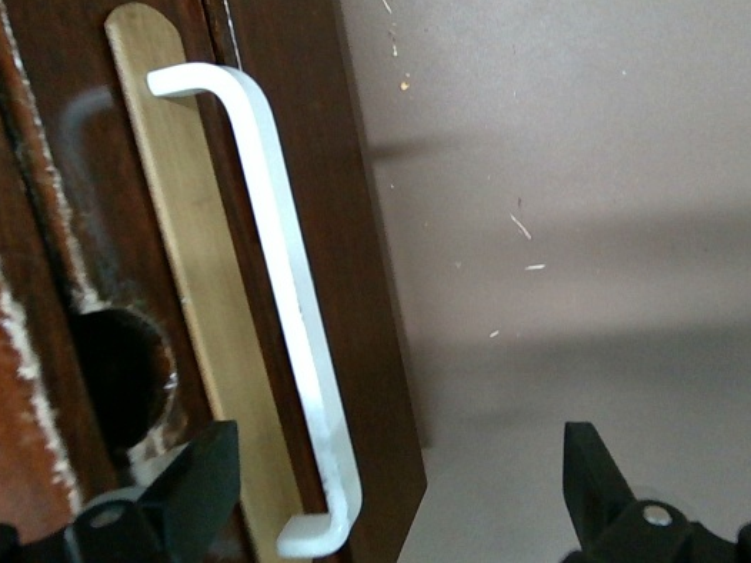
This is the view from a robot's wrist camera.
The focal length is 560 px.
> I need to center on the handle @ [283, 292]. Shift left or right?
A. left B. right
A.
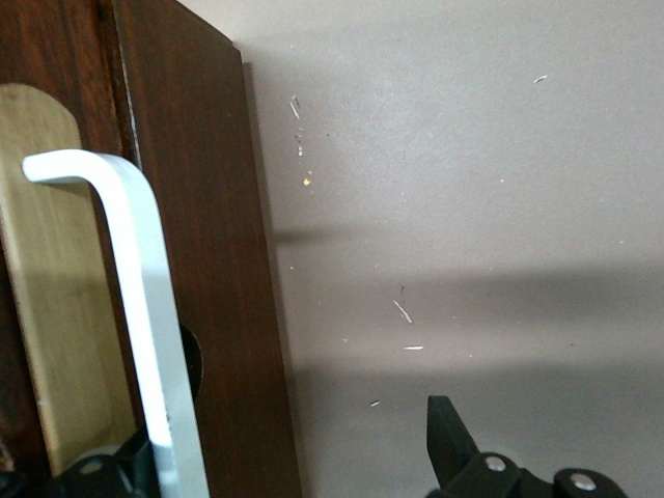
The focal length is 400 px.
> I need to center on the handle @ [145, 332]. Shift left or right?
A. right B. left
B.
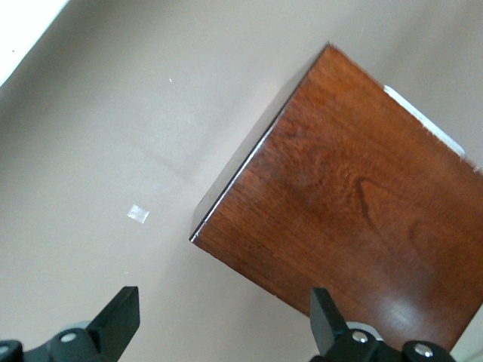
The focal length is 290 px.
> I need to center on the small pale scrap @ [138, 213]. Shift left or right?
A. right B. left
B.
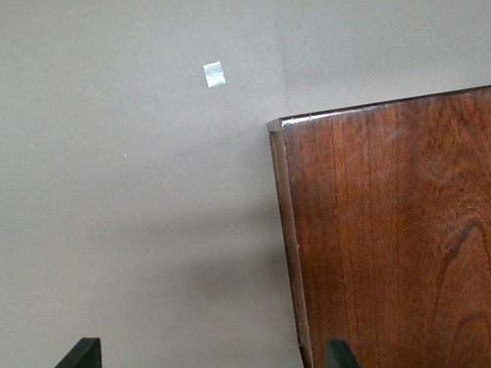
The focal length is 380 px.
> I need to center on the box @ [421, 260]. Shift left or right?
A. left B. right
B.
